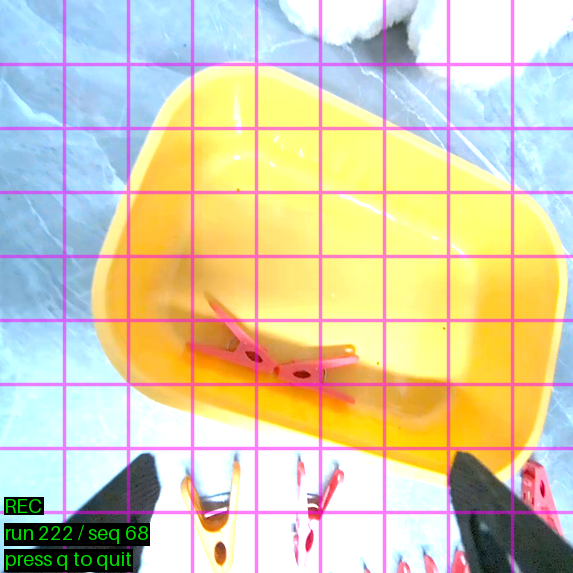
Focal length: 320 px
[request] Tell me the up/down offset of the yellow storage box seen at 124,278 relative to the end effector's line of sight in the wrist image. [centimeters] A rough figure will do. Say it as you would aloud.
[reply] two centimetres up
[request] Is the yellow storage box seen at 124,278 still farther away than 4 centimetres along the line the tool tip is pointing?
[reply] yep
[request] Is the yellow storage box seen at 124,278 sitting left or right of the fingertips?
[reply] left
